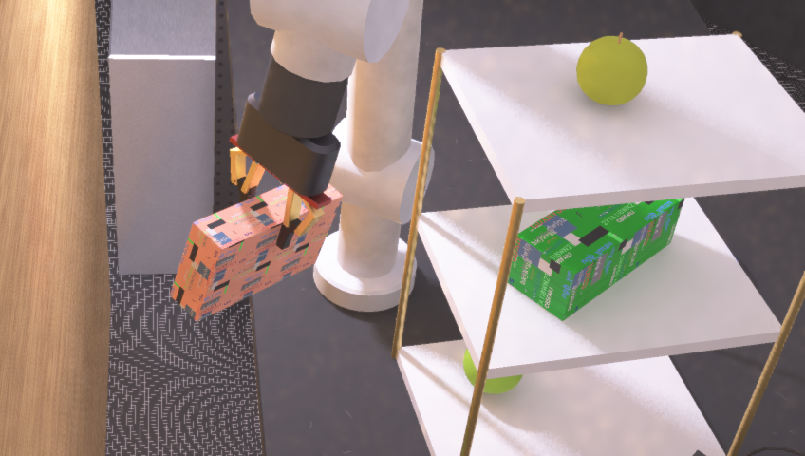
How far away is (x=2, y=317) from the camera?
0.92m

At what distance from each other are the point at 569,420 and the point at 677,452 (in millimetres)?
126

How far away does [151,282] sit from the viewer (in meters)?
2.72

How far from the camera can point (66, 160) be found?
5.042ft

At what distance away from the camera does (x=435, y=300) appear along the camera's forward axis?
160.1cm

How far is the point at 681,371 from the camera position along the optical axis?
5.091ft

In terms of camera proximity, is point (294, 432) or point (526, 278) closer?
point (526, 278)

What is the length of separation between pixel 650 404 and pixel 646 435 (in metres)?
0.05

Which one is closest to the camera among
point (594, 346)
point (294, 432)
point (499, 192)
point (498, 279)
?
point (498, 279)

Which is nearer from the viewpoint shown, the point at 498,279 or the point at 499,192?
the point at 498,279

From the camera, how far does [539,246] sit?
1.25 m

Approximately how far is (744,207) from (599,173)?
77.4 cm

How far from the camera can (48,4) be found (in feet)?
4.35

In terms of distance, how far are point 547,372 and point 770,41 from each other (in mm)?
2511

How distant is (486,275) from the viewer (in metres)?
1.31

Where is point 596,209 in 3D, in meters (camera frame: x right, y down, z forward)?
(0.201, -0.019, 1.311)

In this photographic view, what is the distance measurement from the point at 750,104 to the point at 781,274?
21.57 inches

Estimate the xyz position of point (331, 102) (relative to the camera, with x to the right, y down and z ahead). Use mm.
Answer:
(-62, -111, 1115)

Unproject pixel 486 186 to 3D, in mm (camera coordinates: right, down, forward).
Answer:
(119, -58, 1794)

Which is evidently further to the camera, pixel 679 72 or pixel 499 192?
pixel 499 192

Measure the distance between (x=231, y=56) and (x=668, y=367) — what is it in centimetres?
85.9

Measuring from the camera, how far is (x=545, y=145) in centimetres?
114.0

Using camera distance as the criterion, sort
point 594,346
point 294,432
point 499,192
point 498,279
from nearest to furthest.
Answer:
point 498,279 → point 594,346 → point 294,432 → point 499,192
